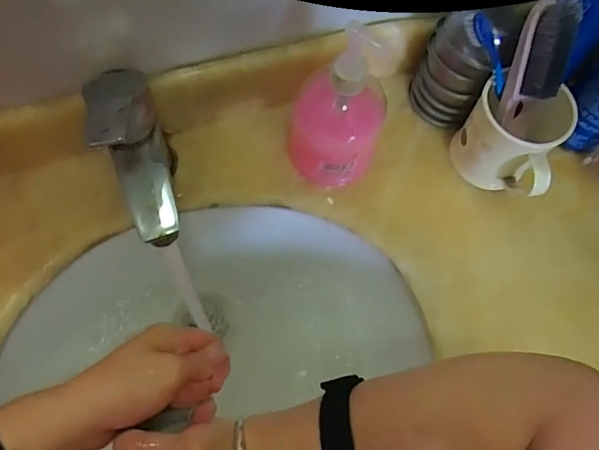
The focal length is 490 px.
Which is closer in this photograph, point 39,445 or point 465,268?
point 39,445

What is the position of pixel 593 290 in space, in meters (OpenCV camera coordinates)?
(0.280, 0.063, 0.463)

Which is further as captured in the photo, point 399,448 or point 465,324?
point 465,324

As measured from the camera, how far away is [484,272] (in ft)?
1.525

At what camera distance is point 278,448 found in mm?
323

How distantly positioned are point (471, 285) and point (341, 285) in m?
0.139

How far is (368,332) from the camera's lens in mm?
530

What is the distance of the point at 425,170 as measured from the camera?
0.501 m

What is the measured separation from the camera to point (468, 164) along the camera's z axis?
474 mm

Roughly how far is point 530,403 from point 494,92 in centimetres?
28.0

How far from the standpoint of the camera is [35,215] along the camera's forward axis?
468 mm

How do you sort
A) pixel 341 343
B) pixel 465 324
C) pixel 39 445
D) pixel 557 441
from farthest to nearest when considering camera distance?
pixel 341 343 → pixel 465 324 → pixel 39 445 → pixel 557 441

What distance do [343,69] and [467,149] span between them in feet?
0.534

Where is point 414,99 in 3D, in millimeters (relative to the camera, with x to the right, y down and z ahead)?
(123, -135, 521)

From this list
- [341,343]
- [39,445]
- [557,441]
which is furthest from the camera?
[341,343]

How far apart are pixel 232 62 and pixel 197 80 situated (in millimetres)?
36

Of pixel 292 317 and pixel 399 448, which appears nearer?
pixel 399 448

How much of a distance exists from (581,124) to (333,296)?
0.303 m

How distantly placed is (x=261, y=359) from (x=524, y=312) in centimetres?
27.4

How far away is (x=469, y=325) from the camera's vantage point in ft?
1.481

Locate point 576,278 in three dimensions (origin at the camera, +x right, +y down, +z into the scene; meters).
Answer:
(0.265, 0.051, 0.463)

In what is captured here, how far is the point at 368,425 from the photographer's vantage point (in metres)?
0.304

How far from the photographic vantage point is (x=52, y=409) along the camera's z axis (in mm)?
287
